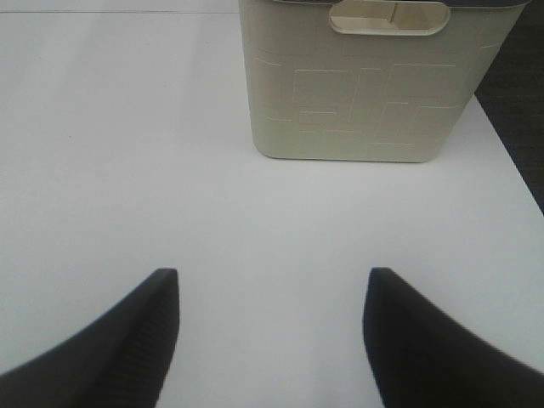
sideways alignment to the bin located at (355, 80):
83 millimeters right
lens-to-bin located at (355, 80) distance:
391 millimeters
